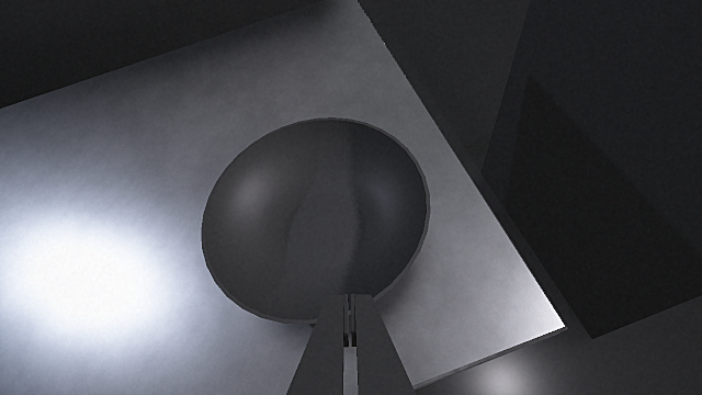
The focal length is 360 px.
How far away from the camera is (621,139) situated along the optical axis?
0.605 metres

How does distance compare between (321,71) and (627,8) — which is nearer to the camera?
(321,71)

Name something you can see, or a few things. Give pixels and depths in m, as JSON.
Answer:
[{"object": "bowl", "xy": [315, 218], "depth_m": 0.353}]

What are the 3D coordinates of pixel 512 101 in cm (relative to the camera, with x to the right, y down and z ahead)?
(39.7, -23.5, 87.4)

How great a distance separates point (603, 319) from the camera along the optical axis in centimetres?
82.8

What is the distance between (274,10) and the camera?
0.671m

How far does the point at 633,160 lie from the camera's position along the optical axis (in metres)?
0.596

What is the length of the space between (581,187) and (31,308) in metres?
0.896

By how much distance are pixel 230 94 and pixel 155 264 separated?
238 mm

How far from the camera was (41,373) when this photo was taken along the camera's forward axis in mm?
318

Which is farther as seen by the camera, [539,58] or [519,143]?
[519,143]

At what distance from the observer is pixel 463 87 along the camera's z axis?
55.55 inches

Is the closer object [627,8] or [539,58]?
[627,8]

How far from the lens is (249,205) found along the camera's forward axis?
0.353 m

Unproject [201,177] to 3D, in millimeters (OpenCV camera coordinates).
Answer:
(-171, -23, 408)

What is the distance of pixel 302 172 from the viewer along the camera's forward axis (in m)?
0.374

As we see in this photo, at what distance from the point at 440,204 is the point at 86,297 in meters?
0.359

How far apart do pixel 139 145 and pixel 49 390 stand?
27.2cm
